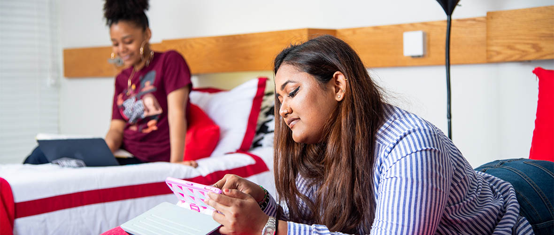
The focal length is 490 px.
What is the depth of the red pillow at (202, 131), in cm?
222.1
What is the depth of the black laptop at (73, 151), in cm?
199.0
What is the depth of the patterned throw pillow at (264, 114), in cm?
235.9
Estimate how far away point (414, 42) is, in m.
2.051
